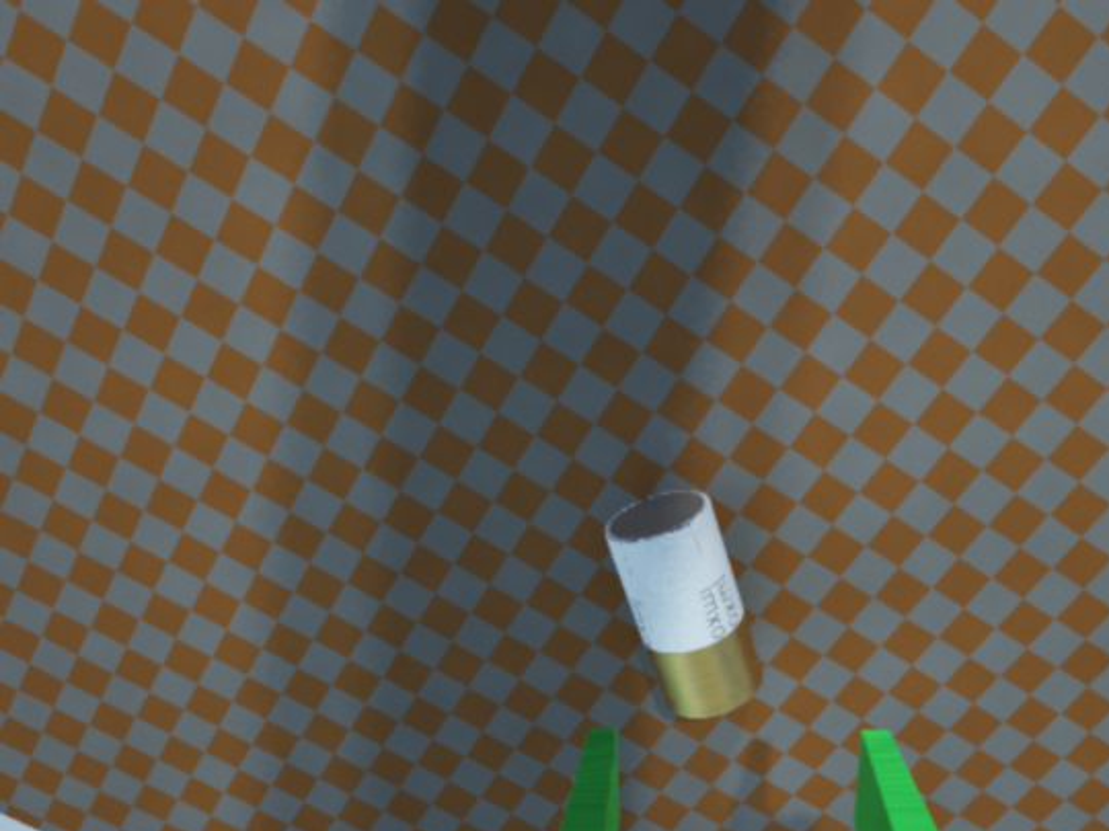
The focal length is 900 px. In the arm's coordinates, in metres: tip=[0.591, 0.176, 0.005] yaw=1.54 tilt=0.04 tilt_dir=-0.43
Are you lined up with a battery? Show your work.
Battery: pixel (686, 602)
Spot straight below the gripper: (728, 623)
Gap right in the picture ≈ -0.009 m
Gap up in the picture ≈ 0.008 m
Picture right, in the arm's axes = (cos(yaw), sin(yaw)) = (cos(1.54), sin(1.54)) = (0.031, 1.000)
Picture up, in the arm's axes = (-sin(yaw), cos(yaw)) = (-1.000, 0.031)
Move = gap right × picture right + gap up × picture up = -0.009 × (0.031, 1.000) + 0.008 × (-1.000, 0.031) = (-0.008, -0.009) m
Goal = tip + move = (0.591, 0.176) + (-0.008, -0.009) = (0.583, 0.167) m
Distance to move = √((-0.008)² + (-0.009)²) = 0.012 m
Lined up (within 0.02 m)? 0.012 < 0.02, so yes
